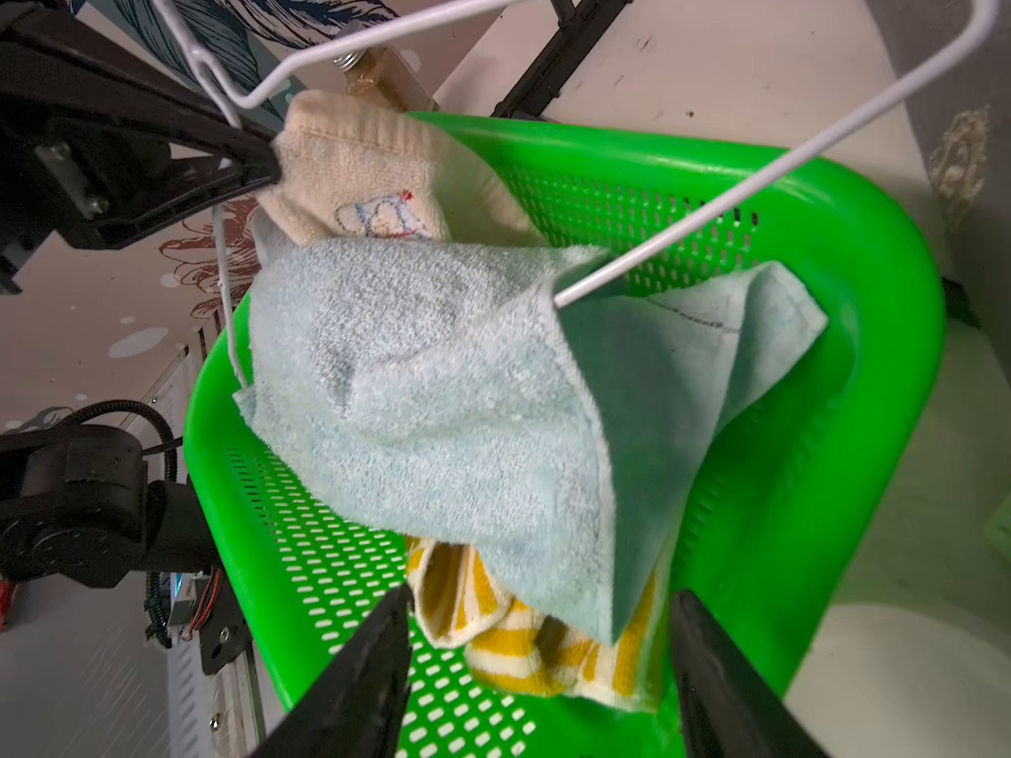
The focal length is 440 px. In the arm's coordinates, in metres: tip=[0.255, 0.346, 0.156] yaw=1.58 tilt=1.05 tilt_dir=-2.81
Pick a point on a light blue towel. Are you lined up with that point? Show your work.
Light blue towel: at (495, 422)
Going straight down, the gripper lands at: (685, 617)
Offset right in the image ≈ -0.035 m
Offset up in the image ≈ 0.057 m
Image right, in the arm's axes = (cos(yaw), sin(yaw)) = (cos(1.58), sin(1.58)) = (-0.009, 1.000)
Image up, in the arm's axes = (-sin(yaw), cos(yaw)) = (-1.000, -0.009)
Move = offset right × image right + offset up × image up = -0.035 × (-0.009, 1.000) + 0.057 × (-1.000, -0.009) = (-0.057, -0.036) m
Target = tip + move = (0.255, 0.346) + (-0.057, -0.036) = (0.198, 0.310) m
Distance to move = √((-0.057)² + (-0.036)²) = 0.067 m
Lined up (within 0.02 m)? 0.067 ≥ 0.02, so no
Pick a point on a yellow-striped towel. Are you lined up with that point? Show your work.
Yellow-striped towel: at (525, 652)
Going straight down, the gripper lands at: (685, 617)
Offset right in the image ≈ -0.056 m
Offset up in the image ≈ -0.012 m
Image right, in the arm's axes = (cos(yaw), sin(yaw)) = (cos(1.58), sin(1.58)) = (-0.009, 1.000)
Image up, in the arm's axes = (-sin(yaw), cos(yaw)) = (-1.000, -0.009)
Move = offset right × image right + offset up × image up = -0.056 × (-0.009, 1.000) + (-0.012) × (-1.000, -0.009) = (0.013, -0.056) m
Target = tip + move = (0.255, 0.346) + (0.013, -0.056) = (0.268, 0.290) m
Distance to move = √(0.013² + (-0.056)²) = 0.057 m
Lined up (within 0.02 m)? 0.057 ≥ 0.02, so no
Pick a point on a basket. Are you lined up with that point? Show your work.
Basket: at (766, 567)
Going straight down, the gripper lands at: (685, 617)
Offset right in the image ≈ 0.043 m
Offset up in the image ≈ 0.011 m
Image right, in the arm's axes = (cos(yaw), sin(yaw)) = (cos(1.58), sin(1.58)) = (-0.009, 1.000)
Image up, in the arm's axes = (-sin(yaw), cos(yaw)) = (-1.000, -0.009)
Move = offset right × image right + offset up × image up = 0.043 × (-0.009, 1.000) + 0.011 × (-1.000, -0.009) = (-0.011, 0.043) m
Target = tip + move = (0.255, 0.346) + (-0.011, 0.043) = (0.244, 0.389) m
Distance to move = √((-0.011)² + 0.043²) = 0.044 m
Lined up (within 0.02 m)? 0.044 ≥ 0.02, so no
